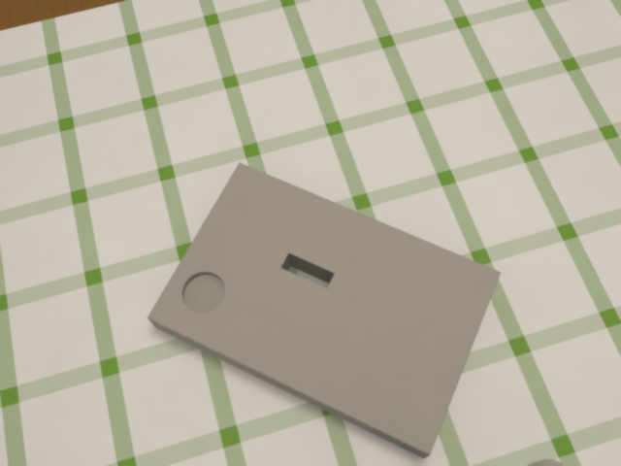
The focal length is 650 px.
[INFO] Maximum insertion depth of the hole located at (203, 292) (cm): 0.5 centimeters
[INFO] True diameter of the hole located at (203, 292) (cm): 2.2 centimeters
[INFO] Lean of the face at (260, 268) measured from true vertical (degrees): 90°
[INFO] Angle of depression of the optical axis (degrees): 67°
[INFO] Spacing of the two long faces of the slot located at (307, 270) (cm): 0.9 centimeters
